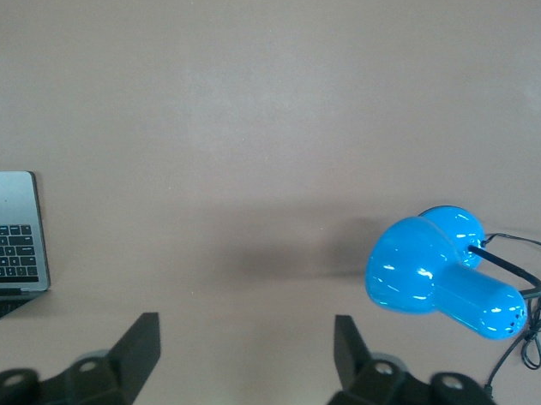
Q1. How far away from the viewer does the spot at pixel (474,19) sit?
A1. 0.519 m.

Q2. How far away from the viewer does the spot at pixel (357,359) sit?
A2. 0.114 m.

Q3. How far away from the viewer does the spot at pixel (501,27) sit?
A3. 0.521 m.

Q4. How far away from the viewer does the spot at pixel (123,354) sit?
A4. 0.115 m.

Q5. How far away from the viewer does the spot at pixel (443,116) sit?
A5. 0.544 m.

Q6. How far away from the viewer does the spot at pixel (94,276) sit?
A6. 0.586 m.

